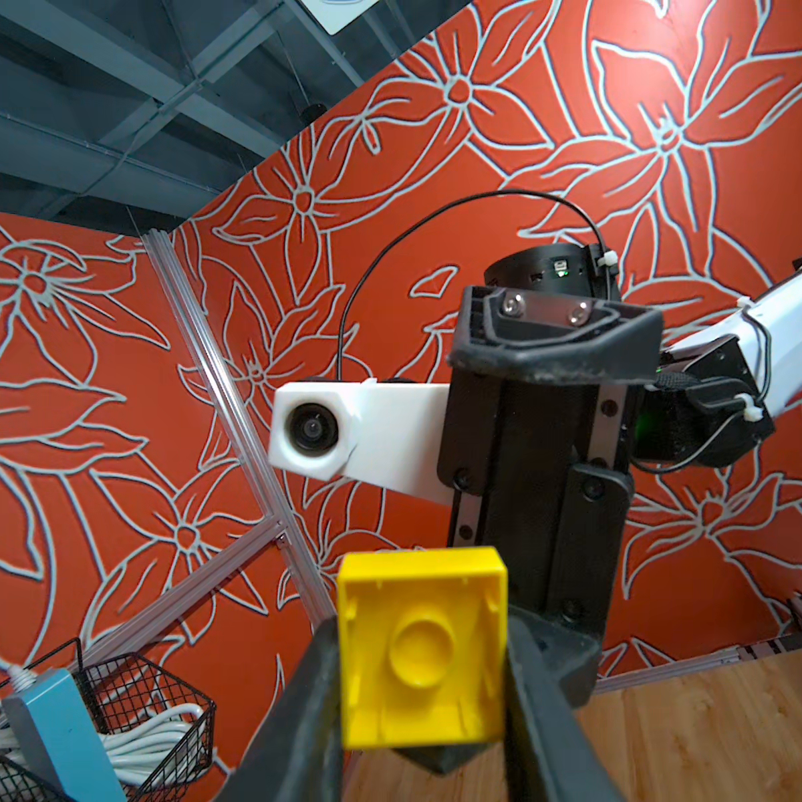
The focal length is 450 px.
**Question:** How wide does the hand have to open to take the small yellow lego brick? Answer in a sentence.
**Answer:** The small yellow lego brick is roughly 29 millimeters across.

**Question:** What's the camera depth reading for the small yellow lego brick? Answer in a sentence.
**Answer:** Along the camera's viewing axis, the small yellow lego brick is 80 millimeters out.

